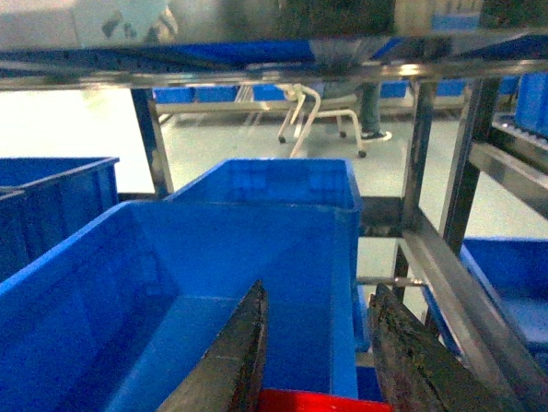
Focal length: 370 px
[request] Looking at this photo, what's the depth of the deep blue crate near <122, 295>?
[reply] 0.528 m
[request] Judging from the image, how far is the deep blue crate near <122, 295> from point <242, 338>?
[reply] 0.508 m
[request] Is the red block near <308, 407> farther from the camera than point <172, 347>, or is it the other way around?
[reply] Point <172, 347>
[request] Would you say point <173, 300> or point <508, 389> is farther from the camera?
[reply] Point <173, 300>
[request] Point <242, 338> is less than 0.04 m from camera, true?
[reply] No
